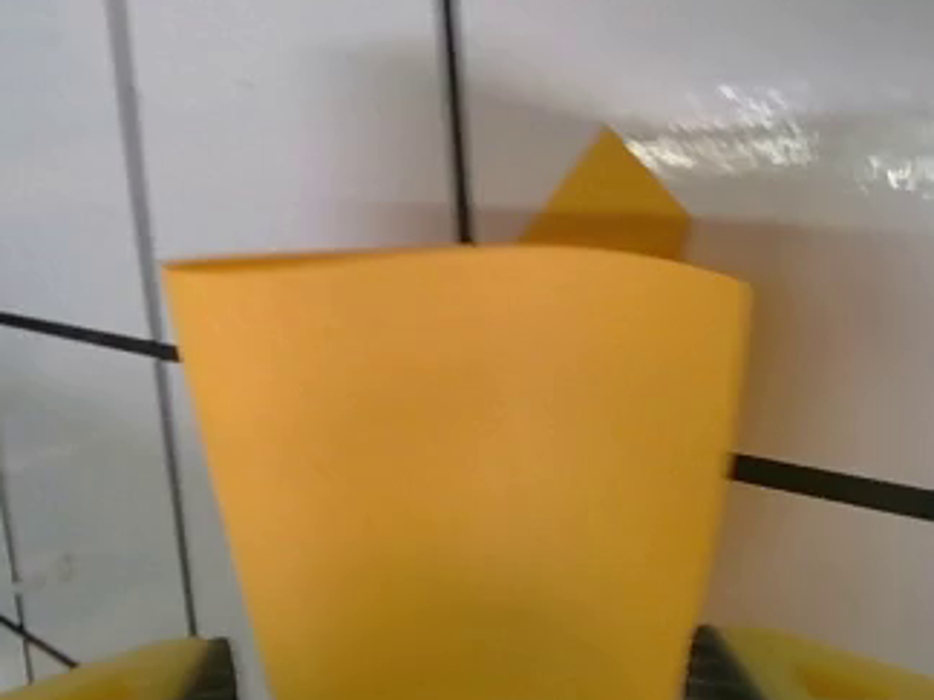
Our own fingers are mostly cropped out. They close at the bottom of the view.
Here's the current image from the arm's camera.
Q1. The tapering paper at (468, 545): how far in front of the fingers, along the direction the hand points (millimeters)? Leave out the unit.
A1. 61

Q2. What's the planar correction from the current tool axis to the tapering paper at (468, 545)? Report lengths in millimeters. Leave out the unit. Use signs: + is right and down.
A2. +2, +36

